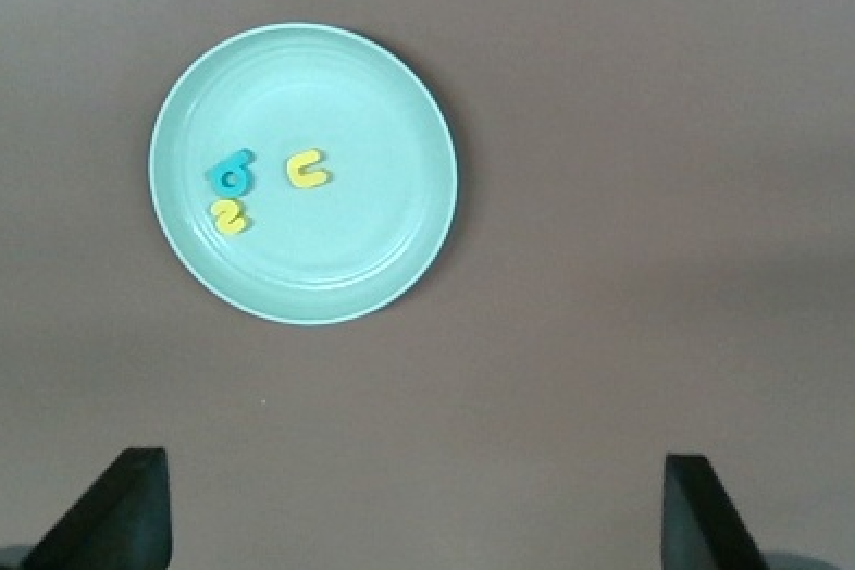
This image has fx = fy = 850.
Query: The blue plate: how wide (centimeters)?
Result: About 19.7 cm across.
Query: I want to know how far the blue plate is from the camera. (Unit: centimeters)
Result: Roughly 57.1 cm.
